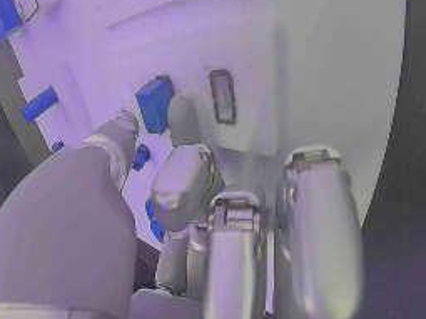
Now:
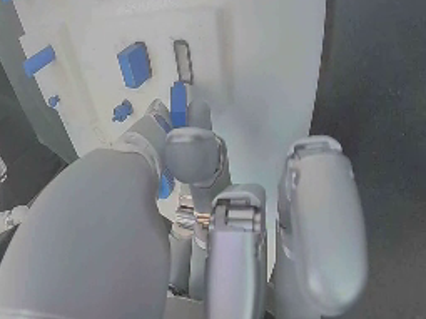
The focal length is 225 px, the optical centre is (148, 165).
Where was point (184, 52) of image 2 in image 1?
[225, 85]
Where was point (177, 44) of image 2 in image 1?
[215, 75]
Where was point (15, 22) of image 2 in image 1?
[13, 63]
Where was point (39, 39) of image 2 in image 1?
[39, 80]
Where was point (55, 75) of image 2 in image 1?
[59, 119]
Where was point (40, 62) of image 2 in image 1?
[41, 106]
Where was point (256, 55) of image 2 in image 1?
[318, 83]
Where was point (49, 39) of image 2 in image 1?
[50, 79]
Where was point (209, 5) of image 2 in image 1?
[258, 23]
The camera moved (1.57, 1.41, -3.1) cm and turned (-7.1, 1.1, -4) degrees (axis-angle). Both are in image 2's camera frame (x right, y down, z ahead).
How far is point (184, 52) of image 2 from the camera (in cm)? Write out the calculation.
Same point in image 1: (225, 85)
Lens distortion: too large to triangulate
Depth by eye ≈ 12.8 cm
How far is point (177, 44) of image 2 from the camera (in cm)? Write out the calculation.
Same point in image 1: (215, 75)
Lens distortion: too large to triangulate
Depth by eye ≈ 12.8 cm
